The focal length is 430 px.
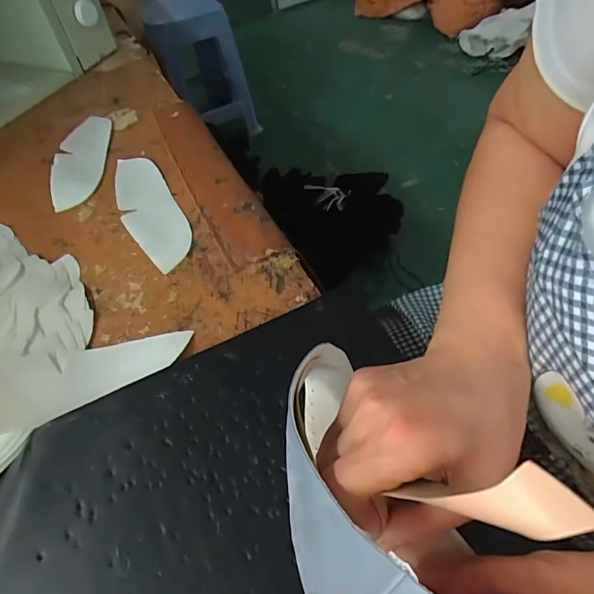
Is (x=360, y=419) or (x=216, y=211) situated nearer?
(x=360, y=419)

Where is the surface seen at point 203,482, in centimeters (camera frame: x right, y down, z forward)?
(-5.7, 11.3, 26.3)

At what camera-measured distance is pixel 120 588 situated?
23.2cm

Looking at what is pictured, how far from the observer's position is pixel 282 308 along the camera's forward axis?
369mm

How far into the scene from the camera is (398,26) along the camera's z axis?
2312mm

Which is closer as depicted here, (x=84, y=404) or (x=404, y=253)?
(x=84, y=404)

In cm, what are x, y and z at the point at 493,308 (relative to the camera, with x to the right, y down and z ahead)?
(11.5, 0.7, 25.3)

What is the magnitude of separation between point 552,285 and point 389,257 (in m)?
1.09

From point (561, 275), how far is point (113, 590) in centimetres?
27.6

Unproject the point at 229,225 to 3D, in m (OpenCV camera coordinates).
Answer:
(-0.067, -0.071, 0.429)

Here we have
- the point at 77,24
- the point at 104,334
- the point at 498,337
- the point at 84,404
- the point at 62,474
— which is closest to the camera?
the point at 498,337

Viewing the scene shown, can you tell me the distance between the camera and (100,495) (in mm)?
263

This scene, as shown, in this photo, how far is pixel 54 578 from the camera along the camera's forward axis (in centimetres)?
23.6

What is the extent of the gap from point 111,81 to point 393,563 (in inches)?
28.43

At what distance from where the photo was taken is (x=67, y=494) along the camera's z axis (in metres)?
0.26

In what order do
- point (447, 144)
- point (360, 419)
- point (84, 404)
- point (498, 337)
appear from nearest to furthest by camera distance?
point (360, 419) → point (498, 337) → point (84, 404) → point (447, 144)

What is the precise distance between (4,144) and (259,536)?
595 mm

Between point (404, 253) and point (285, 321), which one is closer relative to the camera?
point (285, 321)

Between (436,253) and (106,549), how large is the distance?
1.23 meters

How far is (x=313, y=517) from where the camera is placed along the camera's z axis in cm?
19.0

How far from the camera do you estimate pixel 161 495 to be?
0.26 metres

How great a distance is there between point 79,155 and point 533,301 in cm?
50.8

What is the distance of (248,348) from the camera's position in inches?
12.69
